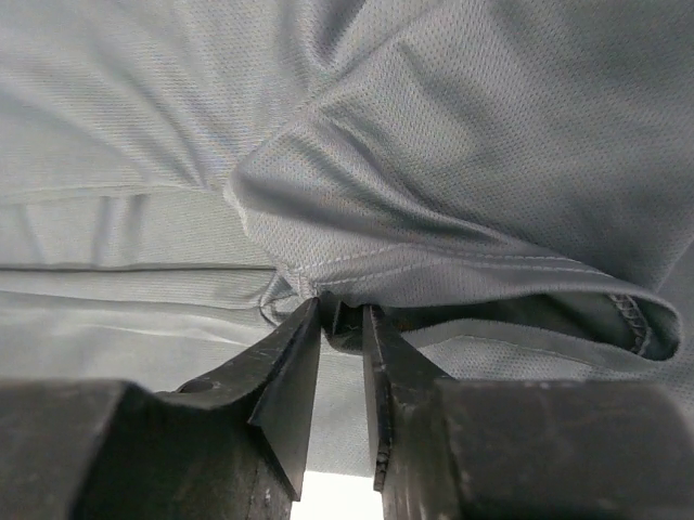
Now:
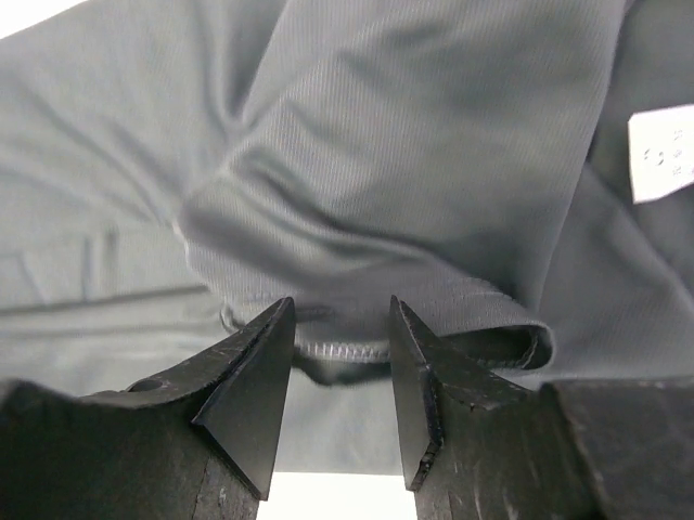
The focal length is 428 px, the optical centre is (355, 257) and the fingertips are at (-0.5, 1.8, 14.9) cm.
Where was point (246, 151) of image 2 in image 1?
[331, 103]
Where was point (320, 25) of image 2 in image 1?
out of view
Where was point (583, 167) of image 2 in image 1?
out of view
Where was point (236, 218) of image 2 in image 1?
[304, 182]
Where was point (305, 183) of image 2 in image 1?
[397, 147]
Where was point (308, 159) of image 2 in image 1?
[408, 120]
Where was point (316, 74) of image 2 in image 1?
[446, 15]
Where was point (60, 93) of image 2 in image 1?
[95, 14]
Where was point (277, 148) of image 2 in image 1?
[371, 103]
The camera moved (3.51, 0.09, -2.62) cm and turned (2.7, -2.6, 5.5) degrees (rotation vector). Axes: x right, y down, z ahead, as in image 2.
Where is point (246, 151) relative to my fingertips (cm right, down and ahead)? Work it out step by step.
Same point in image 1: (331, 103)
Lens distortion: small
Without the rotation = (331, 103) rotated by (-2.7, 2.6, -5.5) degrees = (337, 128)
Disparity in x = 337 - 246 = 91 px
Pixels from centre = 337 - 355 = -18 px
Depth = (focal length · move right - pixels from centre · move ahead) / disparity = (428 · 3.51 - (-18) · (-2.62)) / 91 = (1502.28 - 47.16) / 91 = 1455.12 / 91 = 16.0 cm
Right of the camera = (x - centre x) · depth / focal length = (246 - 355) · 16.0 / 428 = -4.1 cm
Down from the camera = (y - centre y) · depth / focal length = (151 - 257) · 16.0 / 428 = -4.0 cm
From the fingertips = (right, down, depth) - fingertips = (-4.1, -4.0, 16.0) - (-0.5, 1.8, 14.9) = (-3.6, -5.8, 1.1) cm
Would the fingertips close on that exact spot? no
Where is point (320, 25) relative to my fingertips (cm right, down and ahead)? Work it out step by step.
Same point in image 1: out of view, so can't triangulate
Estimated depth ≈ 13.9 cm
Right of the camera = (x - centre x) · depth / focal length = (320 - 355) · 13.9 / 428 = -1.1 cm
Down from the camera = (y - centre y) · depth / focal length = (25 - 257) · 13.9 / 428 = -7.5 cm
From the fingertips = (right, down, depth) - fingertips = (-1.1, -7.5, 13.9) - (-0.5, 1.8, 14.9) = (-0.6, -9.3, -1.0) cm
Would the fingertips close on that exact spot? no
